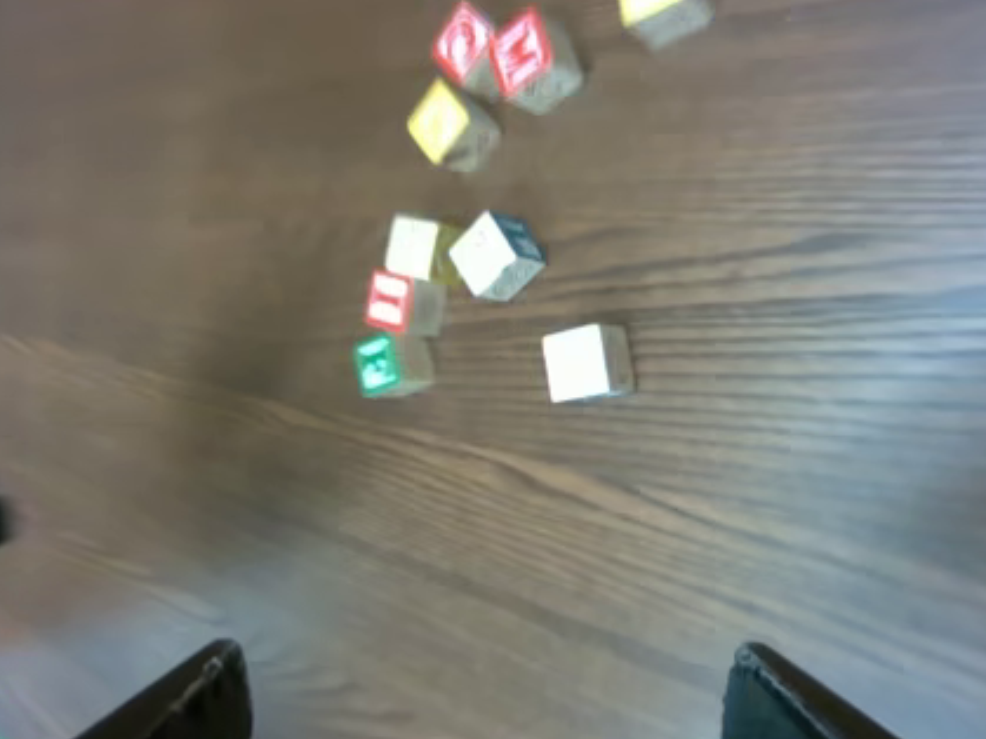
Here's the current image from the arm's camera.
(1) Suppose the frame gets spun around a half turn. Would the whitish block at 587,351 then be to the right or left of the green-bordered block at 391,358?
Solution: left
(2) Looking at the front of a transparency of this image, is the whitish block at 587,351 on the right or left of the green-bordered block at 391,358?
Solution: right
